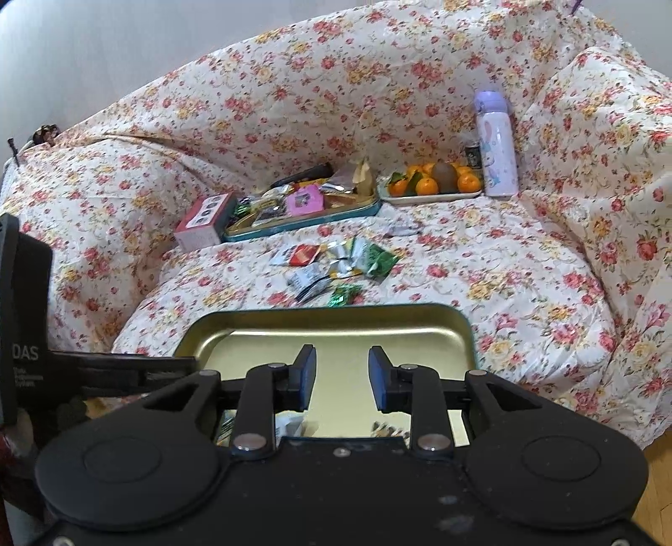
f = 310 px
I'd like to know which is nearer the camera: the flowered sofa cover at [525, 269] or the filled teal tray at [308, 223].
a: the flowered sofa cover
b: the filled teal tray
a: the flowered sofa cover

At what distance from the camera does the lilac bottle at [496, 147] appear?
a: 0.27 meters
b: 0.47 meters
b: 0.47 meters

For my depth test, please say which of the surface at [125, 482] and the pink box at [204, 221] is the farther object.
a: the pink box at [204, 221]
b: the surface at [125, 482]
a: the pink box at [204, 221]

Tell me the distance from the camera to the surface at [476, 50].
a: 2.02 meters
b: 0.92 meters
c: 0.42 meters
c: 0.42 meters

Now determine: the surface at [95, 339] or the surface at [447, 152], which is farther from the camera?
a: the surface at [95, 339]
b: the surface at [447, 152]
b: the surface at [447, 152]

Please report the distance between the lens and the surface at [208, 309].
a: 0.43 meters
b: 0.70 meters
a: 0.43 meters

